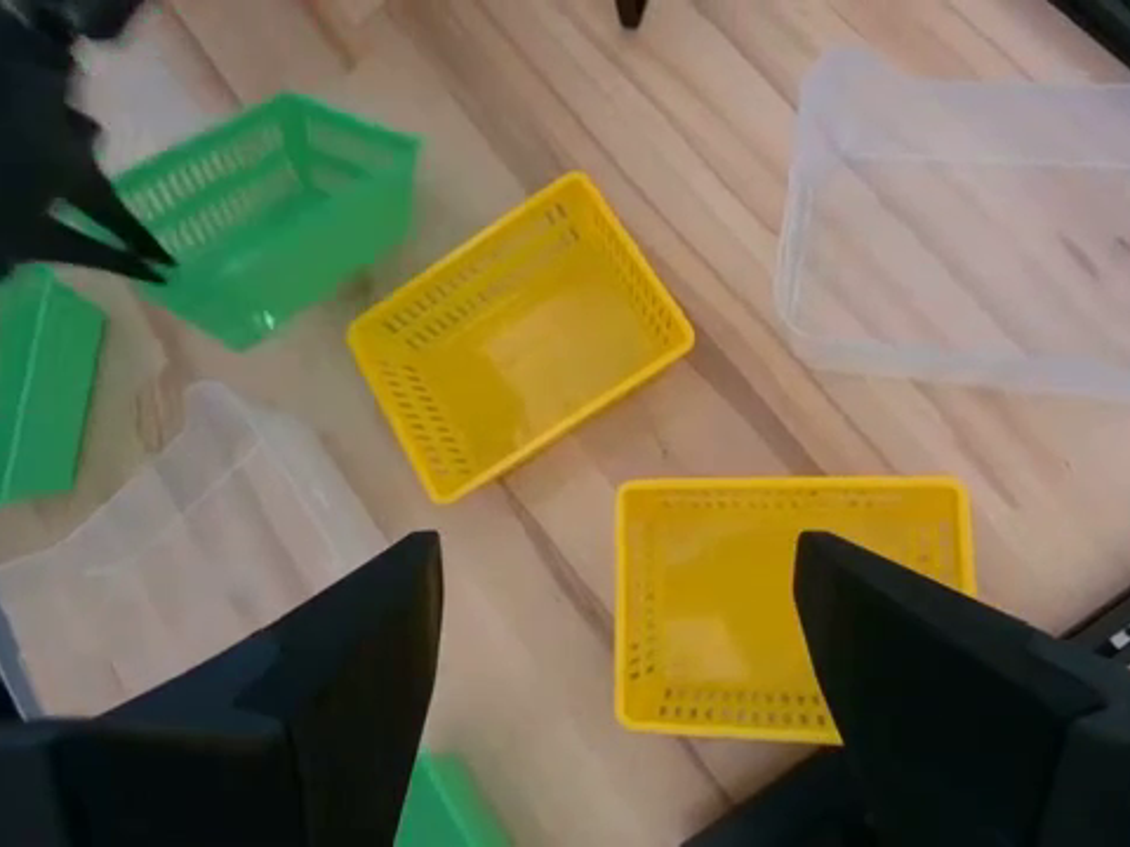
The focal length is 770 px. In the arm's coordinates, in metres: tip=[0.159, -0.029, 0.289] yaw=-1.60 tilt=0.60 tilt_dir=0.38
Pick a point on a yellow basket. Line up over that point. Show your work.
Yellow basket: pixel (712, 655)
Going straight down, the gripper lands at: (728, 570)
Offset right in the picture ≈ -0.011 m
Offset up in the picture ≈ -0.043 m
Picture right, in the arm's axes = (cos(yaw), sin(yaw)) = (cos(-1.60), sin(-1.60)) = (-0.029, -1.000)
Picture up, in the arm's axes = (-sin(yaw), cos(yaw)) = (1.000, -0.029)
Move = offset right * picture right + offset up * picture up = -0.011 * (-0.029, -1.000) + (-0.043) * (1.000, -0.029) = (-0.043, 0.012) m
Target = tip + move = (0.159, -0.029) + (-0.043, 0.012) = (0.116, -0.017) m
Length of the move = sqrt((-0.043)^2 + 0.012^2) = 0.045 m
Already lined up (within 0.02 m)? 0.045 >= 0.02, so no
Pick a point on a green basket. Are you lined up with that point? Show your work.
Green basket: pixel (271, 201)
Going straight down, the gripper lands at: (728, 570)
Offset right in the picture ≈ -0.253 m
Offset up in the picture ≈ 0.215 m
Picture right, in the arm's axes = (cos(yaw), sin(yaw)) = (cos(-1.60), sin(-1.60)) = (-0.029, -1.000)
Picture up, in the arm's axes = (-sin(yaw), cos(yaw)) = (1.000, -0.029)
Move = offset right * picture right + offset up * picture up = -0.253 * (-0.029, -1.000) + 0.215 * (1.000, -0.029) = (0.222, 0.247) m
Target = tip + move = (0.159, -0.029) + (0.222, 0.247) = (0.381, 0.218) m
Length of the move = sqrt(0.222^2 + 0.247^2) = 0.332 m
Lined up (within 0.02 m)? 0.332 >= 0.02, so no
